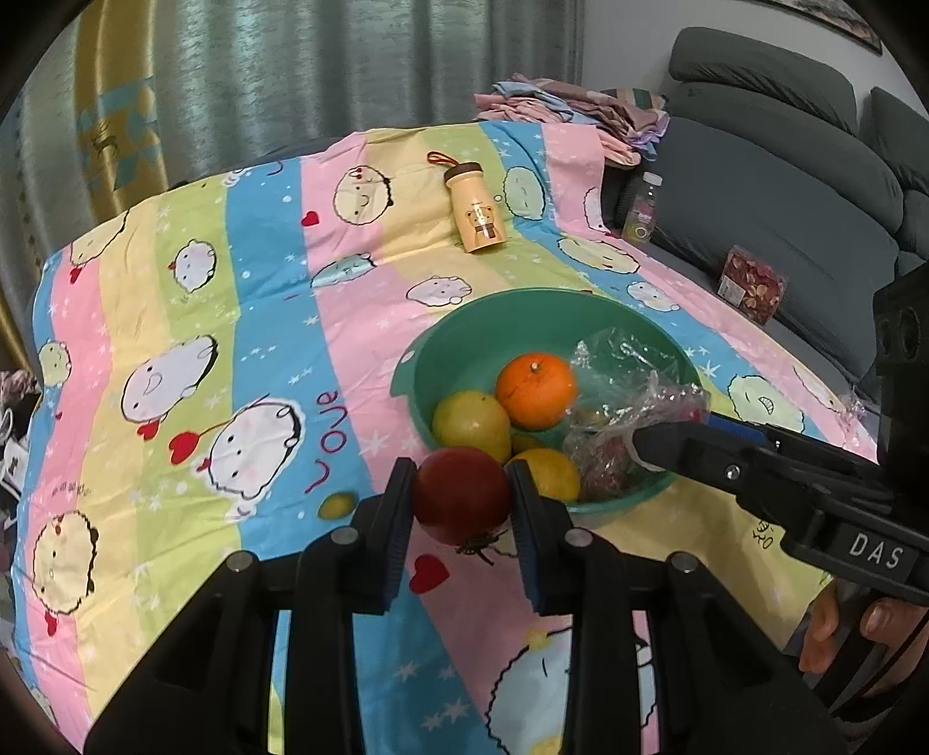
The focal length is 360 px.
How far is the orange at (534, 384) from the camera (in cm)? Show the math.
Real size ≈ 5.9 cm
Edges: (516, 357), (559, 420)
Size in pixels = sqrt((559 - 516)^2 + (420 - 357)^2) = 76 px
Distance = focal length * real size / size in pixels = 360 * 5.9 / 76 = 27.9 cm
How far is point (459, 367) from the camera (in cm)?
28.8
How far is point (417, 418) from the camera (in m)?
0.206
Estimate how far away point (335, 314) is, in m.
0.407
